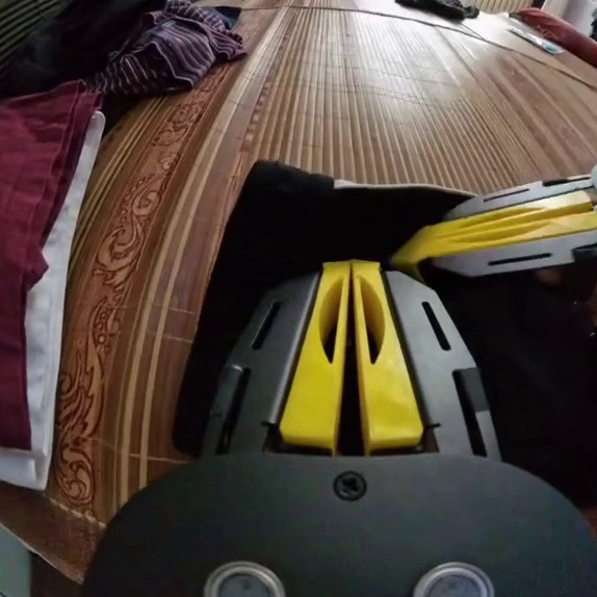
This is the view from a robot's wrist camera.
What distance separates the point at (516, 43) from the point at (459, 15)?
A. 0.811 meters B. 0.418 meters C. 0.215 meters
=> B. 0.418 meters
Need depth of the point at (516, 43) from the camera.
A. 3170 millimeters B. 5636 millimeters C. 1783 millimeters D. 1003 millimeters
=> D. 1003 millimeters
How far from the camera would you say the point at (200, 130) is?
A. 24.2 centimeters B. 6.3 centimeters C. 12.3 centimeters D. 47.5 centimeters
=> D. 47.5 centimeters
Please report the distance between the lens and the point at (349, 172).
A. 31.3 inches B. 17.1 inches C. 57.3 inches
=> B. 17.1 inches
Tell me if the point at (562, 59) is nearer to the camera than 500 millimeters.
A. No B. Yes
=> A. No
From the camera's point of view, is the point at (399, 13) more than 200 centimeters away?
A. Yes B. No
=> B. No
